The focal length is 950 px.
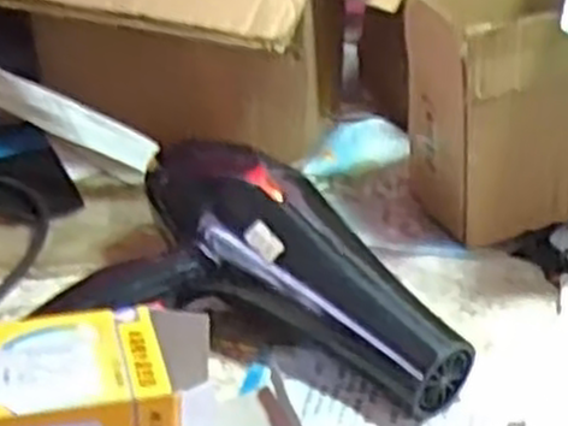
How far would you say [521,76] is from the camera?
552 mm

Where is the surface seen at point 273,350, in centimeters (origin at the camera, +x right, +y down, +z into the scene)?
(-0.5, 7.7, 52.7)

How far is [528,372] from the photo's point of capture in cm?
50.2

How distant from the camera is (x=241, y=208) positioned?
0.535m

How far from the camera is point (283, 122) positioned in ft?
2.297

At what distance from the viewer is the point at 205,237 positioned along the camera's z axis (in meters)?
0.537

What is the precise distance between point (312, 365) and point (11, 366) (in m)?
0.171

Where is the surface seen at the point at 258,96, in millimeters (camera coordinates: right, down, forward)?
(-17, -82, 691)

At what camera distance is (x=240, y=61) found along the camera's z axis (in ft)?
2.201

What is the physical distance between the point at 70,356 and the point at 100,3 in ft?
1.003

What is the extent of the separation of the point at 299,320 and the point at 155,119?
26.1cm

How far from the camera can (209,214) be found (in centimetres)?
53.9

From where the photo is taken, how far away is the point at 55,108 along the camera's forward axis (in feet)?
2.149

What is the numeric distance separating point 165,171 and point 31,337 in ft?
0.612

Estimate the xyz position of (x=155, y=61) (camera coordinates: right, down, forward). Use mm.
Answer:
(-88, -104, 683)

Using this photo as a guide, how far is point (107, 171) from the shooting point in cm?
71.3

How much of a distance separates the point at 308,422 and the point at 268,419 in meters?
0.020
